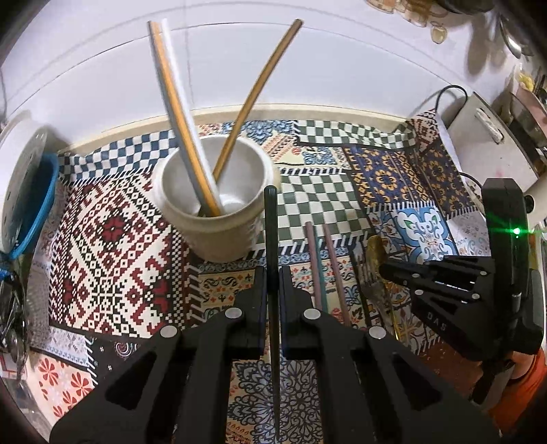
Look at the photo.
Of the two, point (154, 130) and the counter near (113, 239), which is closest to the camera? The counter near (113, 239).
Of the two, the black chopstick near (271, 232) and point (182, 124), which is closest to the camera? The black chopstick near (271, 232).
Of the two, point (334, 176) and the white utensil holder near (222, 234), which is closest to the camera? The white utensil holder near (222, 234).
Of the two, point (317, 178) and point (212, 140), which is closest to the camera? Point (212, 140).
Of the two, point (344, 286) and point (356, 79), which is closest to the camera? Point (344, 286).
What is the distance between the black chopstick near (271, 232) and the counter near (113, 239), measured point to point? 21 cm.
Between point (212, 140) and the white utensil holder near (222, 234), how far is it? 8 cm.
